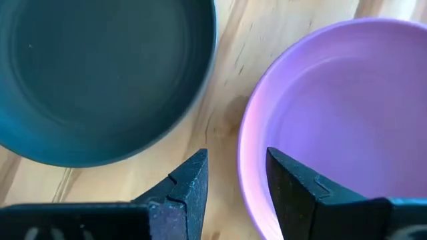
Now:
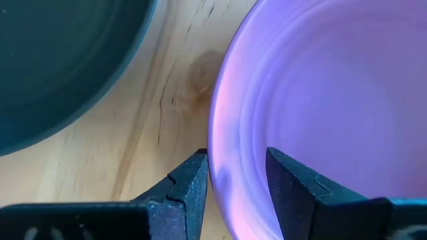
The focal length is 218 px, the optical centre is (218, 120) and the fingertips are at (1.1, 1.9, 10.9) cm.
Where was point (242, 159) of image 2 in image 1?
[261, 174]
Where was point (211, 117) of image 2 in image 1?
[240, 139]
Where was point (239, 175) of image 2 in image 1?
[260, 187]
